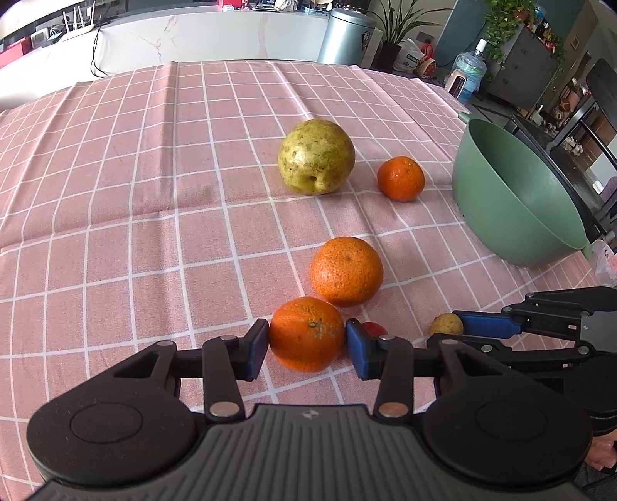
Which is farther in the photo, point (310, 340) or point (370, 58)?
point (370, 58)

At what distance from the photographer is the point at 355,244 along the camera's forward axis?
18.2 centimetres

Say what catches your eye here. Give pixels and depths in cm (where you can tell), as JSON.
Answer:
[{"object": "tangerine", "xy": [401, 178], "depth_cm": 25.0}, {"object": "large yellow-green pear", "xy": [316, 162], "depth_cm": 20.4}, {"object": "small red tomato", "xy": [375, 328]}, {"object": "metal bin", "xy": [348, 37], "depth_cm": 116.4}, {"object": "bowl", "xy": [516, 209], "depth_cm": 20.1}]

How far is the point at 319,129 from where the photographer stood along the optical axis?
206 millimetres

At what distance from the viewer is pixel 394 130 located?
35.8cm

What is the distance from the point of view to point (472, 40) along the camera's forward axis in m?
1.751

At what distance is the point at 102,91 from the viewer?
0.287 m

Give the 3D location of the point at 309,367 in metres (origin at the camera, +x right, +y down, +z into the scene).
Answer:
(0.000, 0.058, 0.146)

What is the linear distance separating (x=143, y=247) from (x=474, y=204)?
29.5 cm

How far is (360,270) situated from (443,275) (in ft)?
0.359

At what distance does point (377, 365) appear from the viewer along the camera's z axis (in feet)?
0.325

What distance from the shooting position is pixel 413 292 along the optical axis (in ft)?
0.723

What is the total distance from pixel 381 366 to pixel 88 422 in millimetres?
96

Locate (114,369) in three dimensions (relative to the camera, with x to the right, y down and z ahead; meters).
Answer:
(-0.059, 0.034, 0.067)

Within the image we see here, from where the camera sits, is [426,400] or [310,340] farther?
[426,400]

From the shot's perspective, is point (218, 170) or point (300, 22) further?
point (300, 22)

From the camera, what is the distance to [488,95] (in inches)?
83.24

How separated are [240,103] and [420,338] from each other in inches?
12.73
